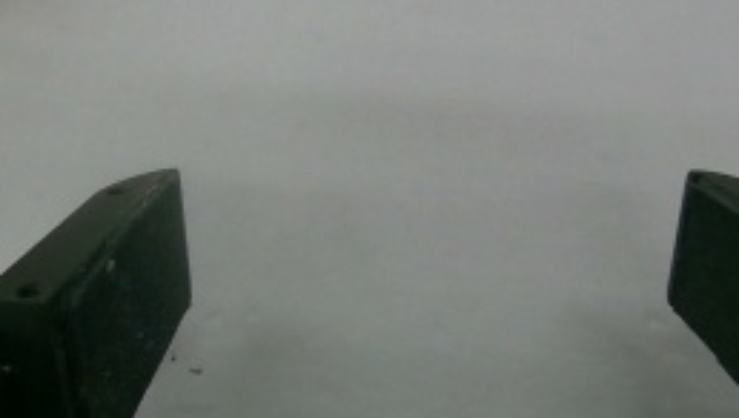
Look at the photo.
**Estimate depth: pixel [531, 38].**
around 6 in

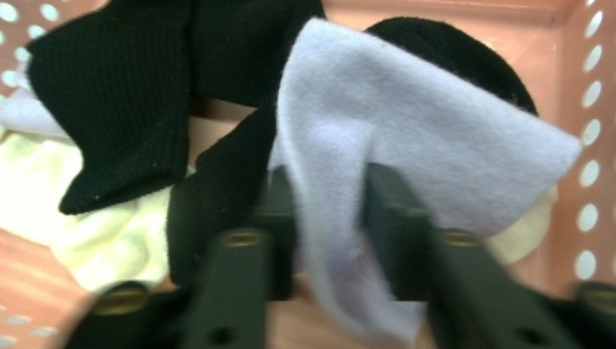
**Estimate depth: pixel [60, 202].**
around 6 in

